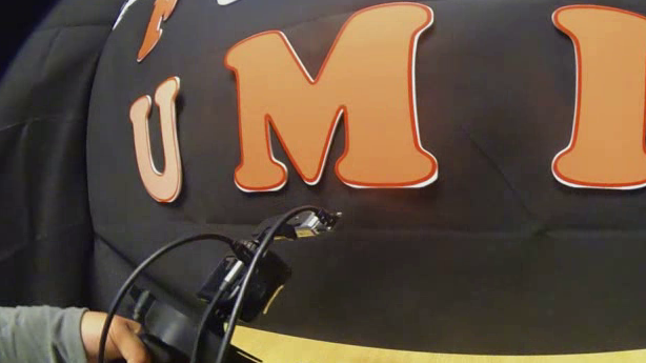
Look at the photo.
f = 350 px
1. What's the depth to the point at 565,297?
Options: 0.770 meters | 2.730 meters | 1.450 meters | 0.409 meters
0.409 meters
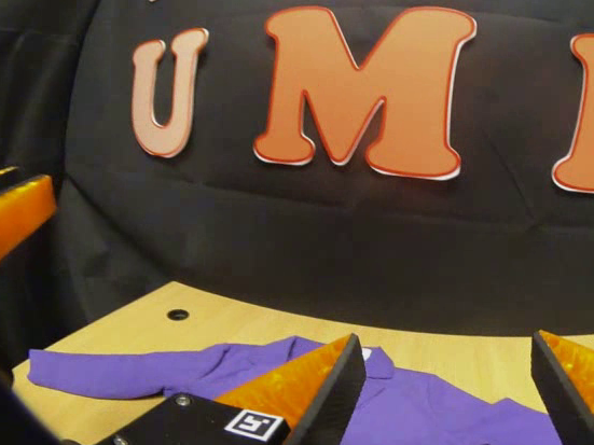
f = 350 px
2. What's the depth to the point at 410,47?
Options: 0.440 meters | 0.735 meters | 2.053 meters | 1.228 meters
0.440 meters
